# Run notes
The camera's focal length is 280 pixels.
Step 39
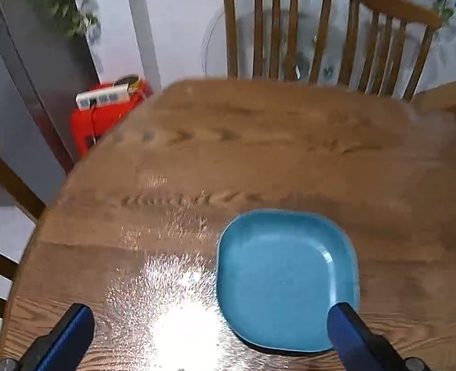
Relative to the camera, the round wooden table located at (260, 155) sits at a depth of 35.1 cm.
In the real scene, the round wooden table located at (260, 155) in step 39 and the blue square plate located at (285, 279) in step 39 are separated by 16.1 cm, point to point.
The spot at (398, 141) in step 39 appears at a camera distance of 38.1 cm.
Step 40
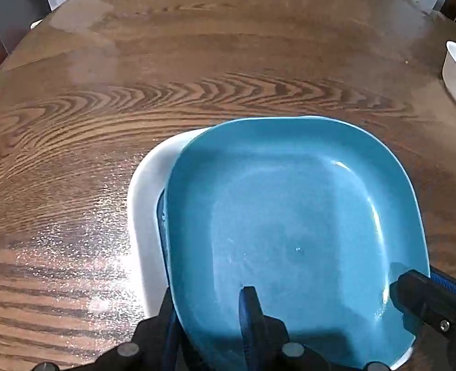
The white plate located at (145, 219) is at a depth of 12.6 cm.
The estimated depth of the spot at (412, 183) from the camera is 17.7 cm.
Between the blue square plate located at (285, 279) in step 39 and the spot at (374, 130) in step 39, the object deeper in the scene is the spot at (374, 130) in step 39.
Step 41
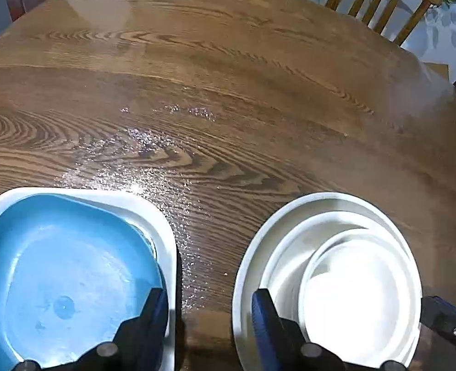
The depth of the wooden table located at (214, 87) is 25.5 cm.
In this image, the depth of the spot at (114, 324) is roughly 14.0 cm.
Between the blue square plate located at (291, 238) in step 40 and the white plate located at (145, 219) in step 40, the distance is 7.2 cm.
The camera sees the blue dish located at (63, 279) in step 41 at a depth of 14.4 cm.
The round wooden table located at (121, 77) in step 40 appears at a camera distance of 20.1 cm.
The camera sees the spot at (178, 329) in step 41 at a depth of 16.1 cm.
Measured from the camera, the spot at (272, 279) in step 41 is 13.5 cm away.
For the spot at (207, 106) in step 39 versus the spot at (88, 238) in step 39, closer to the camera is the spot at (88, 238) in step 39.
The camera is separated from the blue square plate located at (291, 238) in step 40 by 13.6 cm.
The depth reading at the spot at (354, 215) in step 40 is 14.4 cm.
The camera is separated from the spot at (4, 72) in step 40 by 21.2 cm.
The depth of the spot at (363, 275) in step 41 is 15.2 cm.
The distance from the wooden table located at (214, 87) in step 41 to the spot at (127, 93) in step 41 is 8.0 cm.
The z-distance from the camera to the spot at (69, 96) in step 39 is 98.1 cm.
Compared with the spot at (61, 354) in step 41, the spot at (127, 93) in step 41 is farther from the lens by 10.7 cm.
